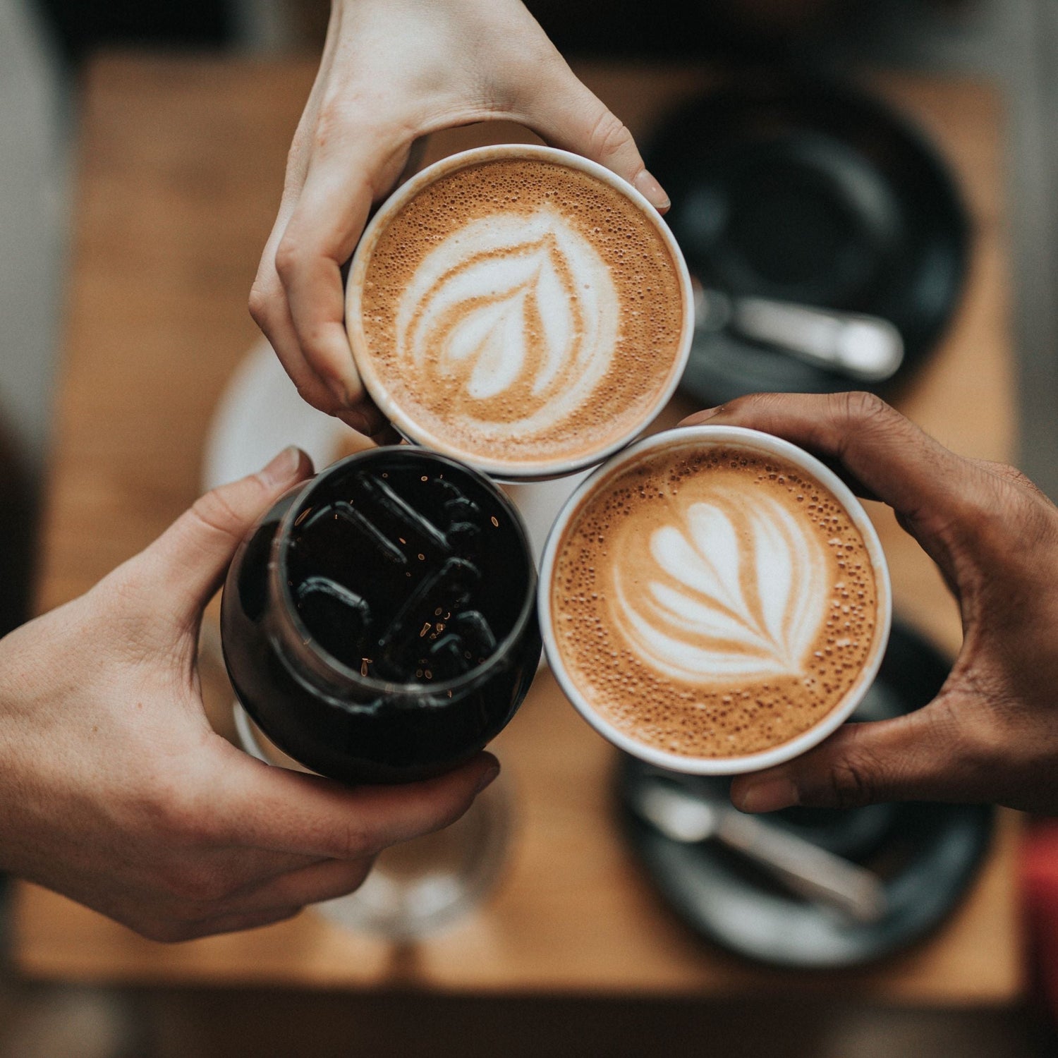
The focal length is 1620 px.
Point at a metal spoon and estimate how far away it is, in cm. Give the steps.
Position in the image: (762, 848)
Opposite edges: (633, 788), (884, 905)
Apparent size = √((884 − 633)² + (905 − 788)²) = 277 px
True size ≈ 11.5 cm
Depth = focal length × true size ÷ apparent size = 1620 × 11.5 ÷ 277 = 67.3 cm
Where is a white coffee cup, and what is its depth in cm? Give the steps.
Position in the image: (702, 444)
Opposite edges: (706, 425), (734, 771)
Apparent size = √((734 − 706)² + (771 − 425)²) = 347 px
True size ≈ 10.8 cm
Depth = focal length × true size ÷ apparent size = 1620 × 10.8 ÷ 347 = 50.4 cm
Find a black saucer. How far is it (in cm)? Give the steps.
Position in the image: (862, 837)
Opposite edges: (681, 916), (989, 808)
Apparent size = √((989 − 681)² + (916 − 808)²) = 326 px
True size ≈ 13.3 cm
Depth = focal length × true size ÷ apparent size = 1620 × 13.3 ÷ 326 = 66.1 cm
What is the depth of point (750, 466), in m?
0.52
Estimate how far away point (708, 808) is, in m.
0.67
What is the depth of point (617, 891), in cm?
66.8
